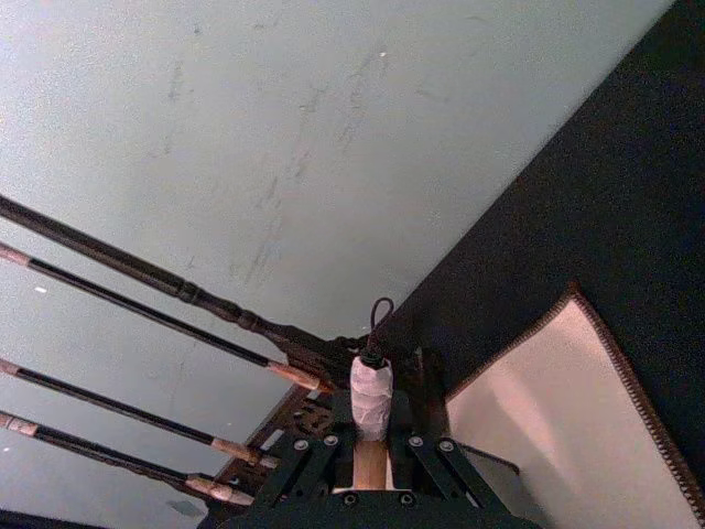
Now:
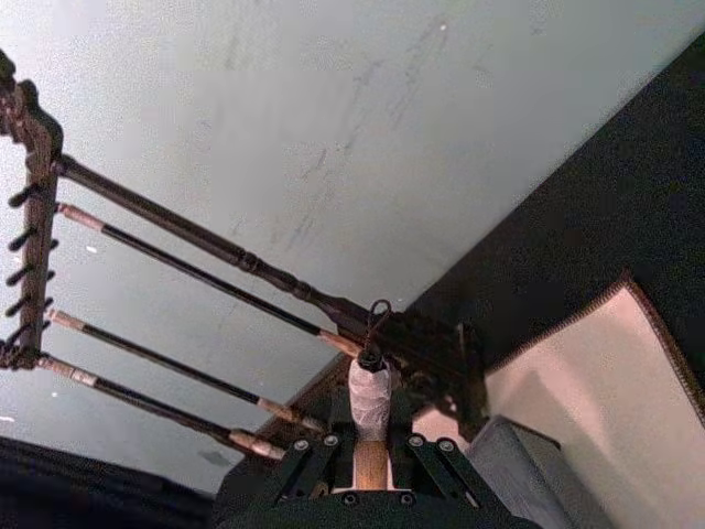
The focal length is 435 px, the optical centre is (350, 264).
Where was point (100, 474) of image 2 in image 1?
out of view
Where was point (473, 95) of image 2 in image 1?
[418, 119]
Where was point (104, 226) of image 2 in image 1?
[31, 261]
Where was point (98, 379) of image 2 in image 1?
[39, 428]
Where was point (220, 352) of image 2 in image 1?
[183, 392]
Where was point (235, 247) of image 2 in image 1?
[173, 277]
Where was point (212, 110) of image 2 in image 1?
[159, 142]
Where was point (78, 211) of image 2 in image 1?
[1, 245]
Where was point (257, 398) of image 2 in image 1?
[211, 438]
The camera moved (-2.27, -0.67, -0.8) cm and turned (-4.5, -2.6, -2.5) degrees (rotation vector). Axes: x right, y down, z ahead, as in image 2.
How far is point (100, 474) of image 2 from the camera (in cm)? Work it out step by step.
Match in image 1: out of view, so can't triangulate
Depth ~ 94.9 cm
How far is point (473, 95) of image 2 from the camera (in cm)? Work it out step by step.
Match in image 1: (418, 119)
Lens distortion: small
Corrected for the turn = (418, 119) rotated by (4.5, 2.6, 2.5) degrees = (448, 82)
Disparity in x = 448 - 473 = -25 px
Pixels from centre = 448 - 350 = 98 px
Depth = (focal length * move right - pixels from centre * move ahead) / disparity = (435 * (-2.27) - 98 * (-0.8)) / (-25) = (-987.45 - (-78.4)) / (-25) = -909.05 / (-25) = 36.4 cm
